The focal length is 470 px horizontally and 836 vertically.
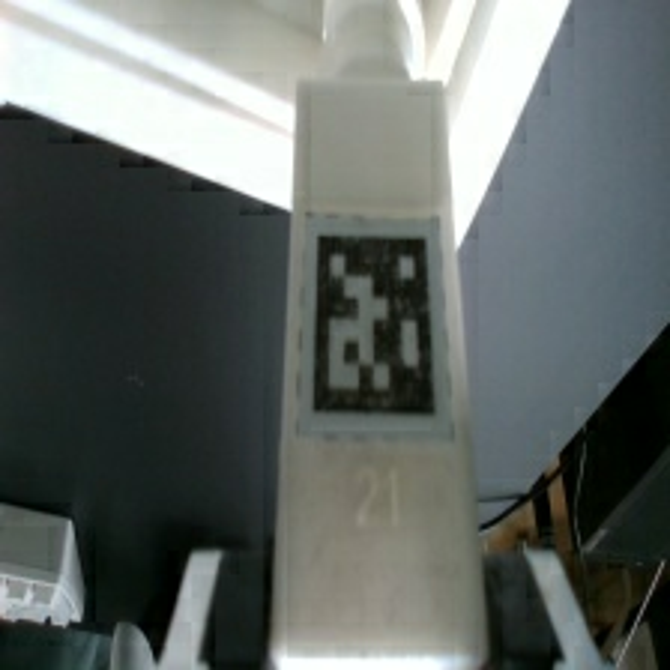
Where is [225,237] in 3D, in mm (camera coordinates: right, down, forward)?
(-56, -26, 233)

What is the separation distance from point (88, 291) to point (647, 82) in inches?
10.66

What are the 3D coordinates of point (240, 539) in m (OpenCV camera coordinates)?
(-0.086, 0.102, 0.408)

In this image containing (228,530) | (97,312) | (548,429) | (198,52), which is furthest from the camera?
(228,530)

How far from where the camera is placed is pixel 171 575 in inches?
17.74

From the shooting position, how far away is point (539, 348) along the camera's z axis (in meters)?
0.278

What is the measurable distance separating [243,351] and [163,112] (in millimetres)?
127

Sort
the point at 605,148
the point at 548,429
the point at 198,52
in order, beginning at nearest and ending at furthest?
the point at 198,52
the point at 605,148
the point at 548,429

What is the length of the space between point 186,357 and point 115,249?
0.190 ft

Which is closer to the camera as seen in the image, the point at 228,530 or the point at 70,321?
the point at 70,321

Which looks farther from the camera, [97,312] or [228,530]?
[228,530]

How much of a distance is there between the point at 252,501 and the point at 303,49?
248mm

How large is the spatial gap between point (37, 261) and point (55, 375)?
2.50 inches

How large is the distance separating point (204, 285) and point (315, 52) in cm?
11.1

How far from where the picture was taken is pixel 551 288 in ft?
0.829

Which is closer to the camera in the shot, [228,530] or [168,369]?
[168,369]

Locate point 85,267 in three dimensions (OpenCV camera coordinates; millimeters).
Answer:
(-131, -18, 245)

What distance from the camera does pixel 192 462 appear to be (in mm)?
343

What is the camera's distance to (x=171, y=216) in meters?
0.226

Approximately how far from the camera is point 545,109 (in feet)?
0.653

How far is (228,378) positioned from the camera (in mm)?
291

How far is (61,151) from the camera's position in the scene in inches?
8.18

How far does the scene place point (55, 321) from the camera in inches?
10.47
